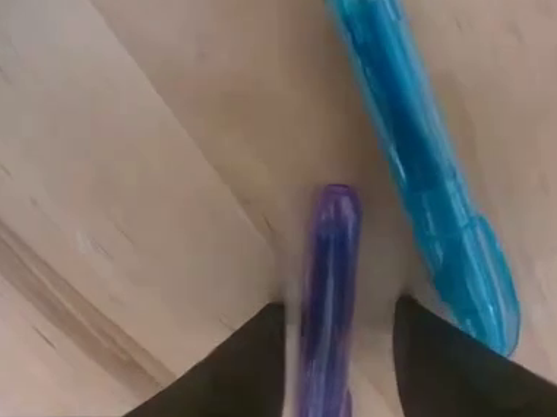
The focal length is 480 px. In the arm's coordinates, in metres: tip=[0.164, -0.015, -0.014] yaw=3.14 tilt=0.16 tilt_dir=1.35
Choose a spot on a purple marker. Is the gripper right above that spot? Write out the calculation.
Purple marker: at (326, 332)
Where the gripper would land: (341, 320)
Gap right in the image: about -0.004 m
Gap up in the image: about -0.001 m
Image right, in the arm's axes = (cos(yaw), sin(yaw)) = (cos(3.14), sin(3.14)) = (-1.000, 0.002)
Image up, in the arm's axes = (-sin(yaw), cos(yaw)) = (-0.002, -1.000)
Move = gap right * image right + gap up * image up = -0.004 * (-1.000, 0.002) + (-0.001) * (-0.002, -1.000) = (0.004, 0.001) m
Target = tip + move = (0.164, -0.015) + (0.004, 0.001) = (0.168, -0.014) m
Length of the move = sqrt(0.004^2 + 0.001^2) = 0.004 m
Lined up (within 0.02 m)? 0.004 < 0.02, so yes
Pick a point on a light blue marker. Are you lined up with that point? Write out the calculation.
Light blue marker: at (426, 166)
Where the gripper would land: (341, 320)
Gap right in the image: about 0.014 m
Gap up in the image: about 0.038 m
Image right, in the arm's axes = (cos(yaw), sin(yaw)) = (cos(3.14), sin(3.14)) = (-1.000, 0.002)
Image up, in the arm's axes = (-sin(yaw), cos(yaw)) = (-0.002, -1.000)
Move = gap right * image right + gap up * image up = 0.014 * (-1.000, 0.002) + 0.038 * (-0.002, -1.000) = (-0.014, -0.038) m
Target = tip + move = (0.164, -0.015) + (-0.014, -0.038) = (0.150, -0.053) m
Length of the move = sqrt((-0.014)^2 + (-0.038)^2) = 0.040 m
Lined up (within 0.02 m)? 0.040 >= 0.02, so no
